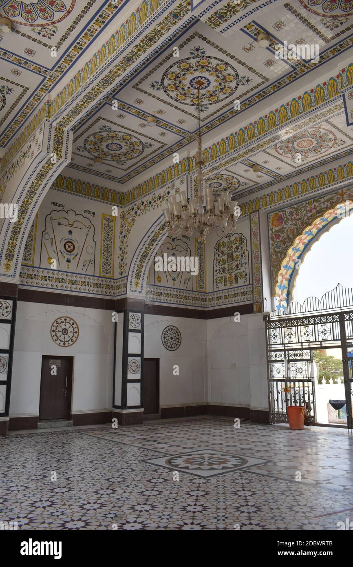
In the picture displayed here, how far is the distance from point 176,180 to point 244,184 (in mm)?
1555

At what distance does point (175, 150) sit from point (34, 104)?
2265 millimetres

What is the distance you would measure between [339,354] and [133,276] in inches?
159

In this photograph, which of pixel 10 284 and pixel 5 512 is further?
pixel 10 284

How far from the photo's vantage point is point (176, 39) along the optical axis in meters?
4.71

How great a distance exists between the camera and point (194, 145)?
22.6ft

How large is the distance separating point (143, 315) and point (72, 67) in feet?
15.1

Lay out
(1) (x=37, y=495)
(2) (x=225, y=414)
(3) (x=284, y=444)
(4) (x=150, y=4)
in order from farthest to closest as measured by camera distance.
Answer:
(2) (x=225, y=414) → (3) (x=284, y=444) → (4) (x=150, y=4) → (1) (x=37, y=495)

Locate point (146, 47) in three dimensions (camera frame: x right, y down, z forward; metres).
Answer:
(-0.30, -2.37, 4.33)

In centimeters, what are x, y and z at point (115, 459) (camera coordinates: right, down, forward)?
(-68, 197, 484)

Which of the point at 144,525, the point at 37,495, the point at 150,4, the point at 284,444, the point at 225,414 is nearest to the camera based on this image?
the point at 144,525

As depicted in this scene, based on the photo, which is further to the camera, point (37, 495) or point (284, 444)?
point (284, 444)

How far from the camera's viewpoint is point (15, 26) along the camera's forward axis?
15.0ft

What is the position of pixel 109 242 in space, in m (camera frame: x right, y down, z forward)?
(-1.34, -0.81, 8.57)

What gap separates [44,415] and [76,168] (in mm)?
4363

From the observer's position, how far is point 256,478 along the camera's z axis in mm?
3965

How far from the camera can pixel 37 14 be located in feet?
14.5

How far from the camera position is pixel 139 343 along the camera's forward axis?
8.20 metres

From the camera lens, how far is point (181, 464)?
4629mm

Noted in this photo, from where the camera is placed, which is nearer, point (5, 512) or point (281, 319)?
point (5, 512)

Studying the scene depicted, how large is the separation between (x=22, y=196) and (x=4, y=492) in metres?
4.23

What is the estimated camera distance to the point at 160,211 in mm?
7602

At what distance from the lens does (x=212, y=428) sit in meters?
7.44
